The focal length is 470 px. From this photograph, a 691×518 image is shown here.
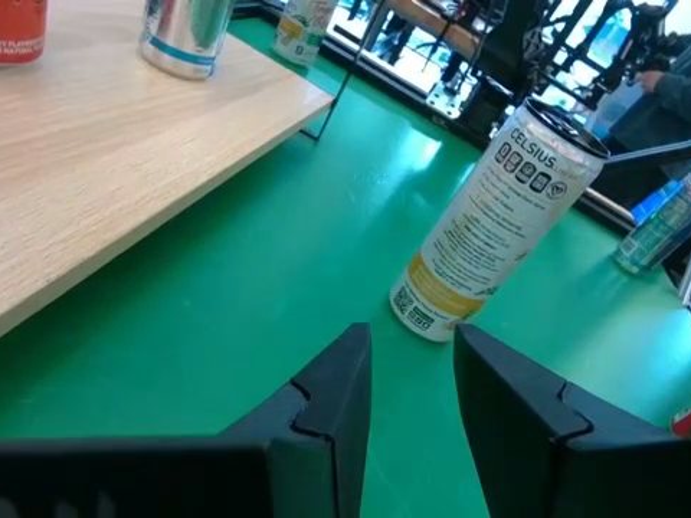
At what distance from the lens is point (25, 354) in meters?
0.204

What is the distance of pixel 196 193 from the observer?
10.35 inches

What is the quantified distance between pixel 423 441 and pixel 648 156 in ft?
2.150

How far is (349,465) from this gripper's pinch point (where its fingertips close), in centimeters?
4.2

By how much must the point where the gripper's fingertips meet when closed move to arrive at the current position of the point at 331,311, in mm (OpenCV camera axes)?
(-25, 15, 201)

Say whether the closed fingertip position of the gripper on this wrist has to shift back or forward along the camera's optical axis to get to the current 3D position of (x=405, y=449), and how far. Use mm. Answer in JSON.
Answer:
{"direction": "forward", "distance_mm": 142}

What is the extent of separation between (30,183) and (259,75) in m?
0.257

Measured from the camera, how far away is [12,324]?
166 millimetres

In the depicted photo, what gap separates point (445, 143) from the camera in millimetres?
686

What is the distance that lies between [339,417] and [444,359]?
272 millimetres

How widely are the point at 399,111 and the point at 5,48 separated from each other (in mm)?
538

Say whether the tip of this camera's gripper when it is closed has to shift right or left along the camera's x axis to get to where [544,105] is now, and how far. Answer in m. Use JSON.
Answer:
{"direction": "right", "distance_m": 0.097}

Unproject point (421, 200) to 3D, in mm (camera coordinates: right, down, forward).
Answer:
(82, -63, 502)

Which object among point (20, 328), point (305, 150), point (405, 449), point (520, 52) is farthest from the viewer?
point (520, 52)

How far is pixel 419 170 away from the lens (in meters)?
0.564

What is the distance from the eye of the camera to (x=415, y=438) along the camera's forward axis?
260 millimetres

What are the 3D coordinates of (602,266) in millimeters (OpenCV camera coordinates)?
(343, 11, 601)

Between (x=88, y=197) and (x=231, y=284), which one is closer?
(x=88, y=197)

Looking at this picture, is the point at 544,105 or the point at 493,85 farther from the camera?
the point at 493,85

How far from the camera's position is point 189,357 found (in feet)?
0.777

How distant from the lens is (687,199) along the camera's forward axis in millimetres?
578

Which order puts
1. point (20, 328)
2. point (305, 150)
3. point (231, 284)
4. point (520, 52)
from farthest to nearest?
1. point (520, 52)
2. point (305, 150)
3. point (231, 284)
4. point (20, 328)

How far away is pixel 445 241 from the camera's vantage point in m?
0.285

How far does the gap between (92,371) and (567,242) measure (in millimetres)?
582

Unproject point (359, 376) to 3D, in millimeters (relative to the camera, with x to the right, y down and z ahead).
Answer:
(2, 20, 79)

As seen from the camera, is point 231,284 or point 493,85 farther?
point 493,85
